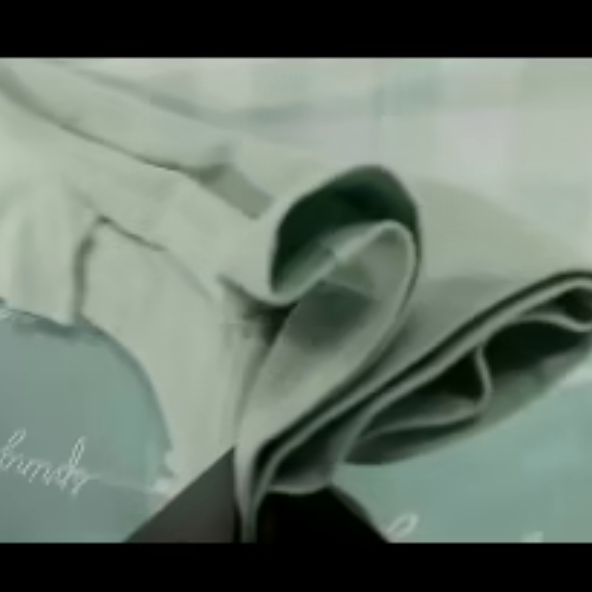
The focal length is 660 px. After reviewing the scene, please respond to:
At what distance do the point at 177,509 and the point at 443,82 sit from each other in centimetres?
30.0

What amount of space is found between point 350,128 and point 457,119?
60 millimetres

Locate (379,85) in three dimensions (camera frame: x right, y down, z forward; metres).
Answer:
(0.047, -0.119, 0.386)

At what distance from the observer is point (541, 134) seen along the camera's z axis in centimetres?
35.0

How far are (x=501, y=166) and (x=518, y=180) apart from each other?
0.012 metres

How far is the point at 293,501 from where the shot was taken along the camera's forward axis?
0.150 m

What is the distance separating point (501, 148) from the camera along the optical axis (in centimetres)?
35.8

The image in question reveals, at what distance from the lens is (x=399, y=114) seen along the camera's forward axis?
38.1 centimetres

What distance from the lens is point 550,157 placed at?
13.72 inches

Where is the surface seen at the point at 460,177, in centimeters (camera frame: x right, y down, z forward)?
(8.8, -6.3, 36.8)

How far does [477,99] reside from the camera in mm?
363

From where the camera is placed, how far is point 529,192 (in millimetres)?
352

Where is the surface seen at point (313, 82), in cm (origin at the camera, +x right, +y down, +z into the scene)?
(1.0, -12.6, 40.2)

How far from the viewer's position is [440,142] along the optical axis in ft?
1.219

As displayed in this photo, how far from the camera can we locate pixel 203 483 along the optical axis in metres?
0.159
